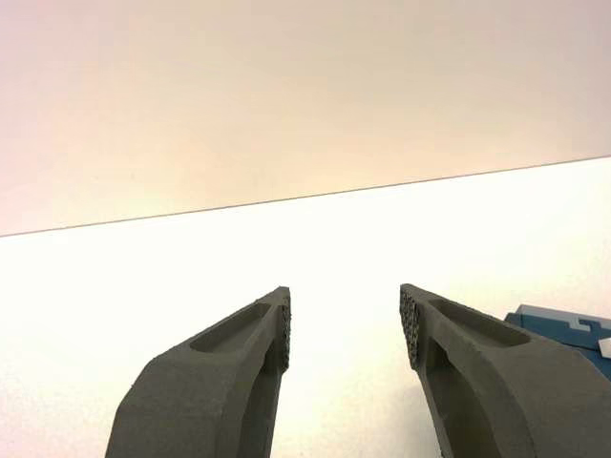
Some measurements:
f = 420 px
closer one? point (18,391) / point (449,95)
point (18,391)

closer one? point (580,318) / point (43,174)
point (580,318)

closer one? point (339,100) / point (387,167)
point (339,100)

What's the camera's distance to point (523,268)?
~18.5 inches

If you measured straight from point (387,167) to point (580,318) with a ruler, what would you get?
~11.6 inches

